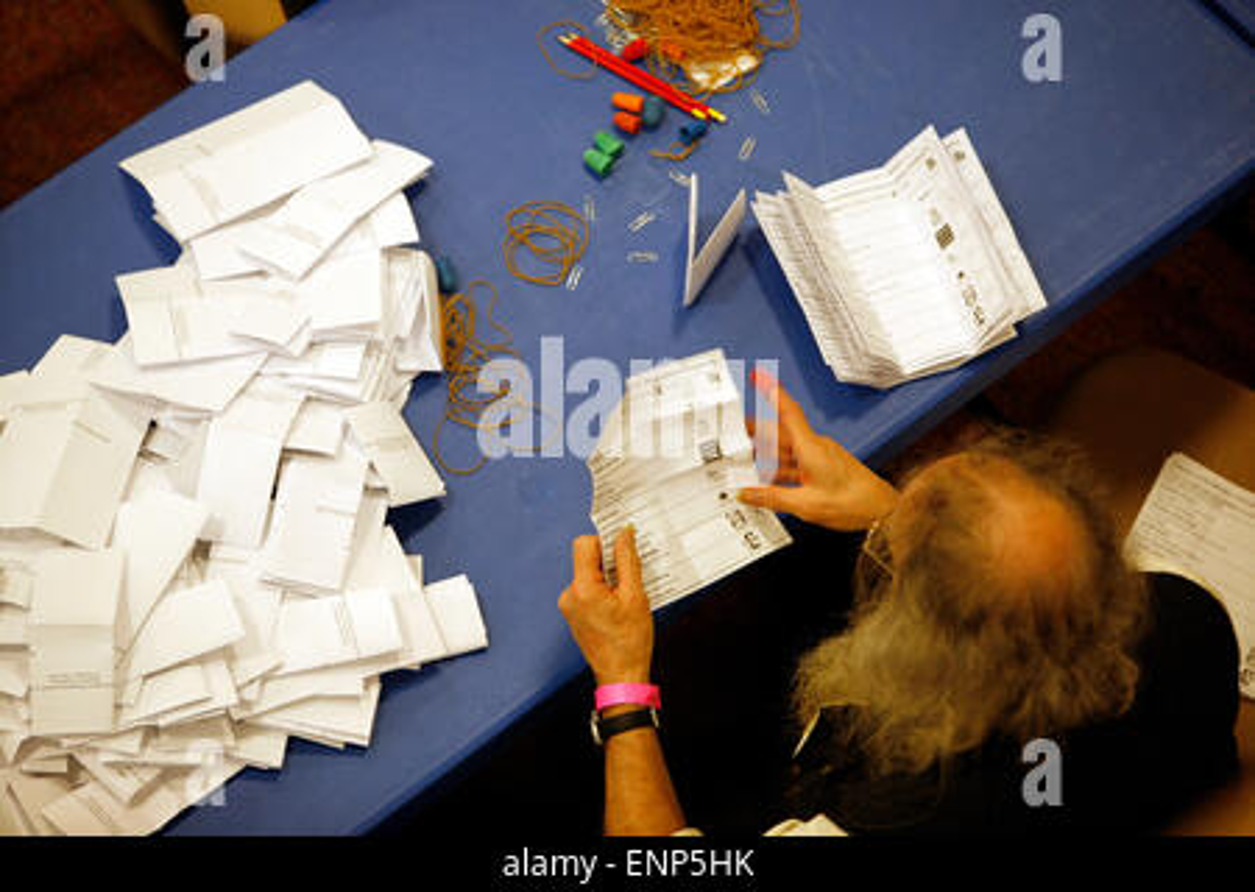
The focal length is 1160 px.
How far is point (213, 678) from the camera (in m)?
0.98
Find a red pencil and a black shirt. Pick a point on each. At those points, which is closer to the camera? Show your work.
Red pencil: pixel (640, 76), depth ≈ 117.8 cm
Black shirt: pixel (1089, 759), depth ≈ 94.6 cm
Depths: 94.6 < 117.8
Closer to the camera: black shirt
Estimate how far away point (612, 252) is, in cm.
114.0
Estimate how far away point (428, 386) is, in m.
1.10
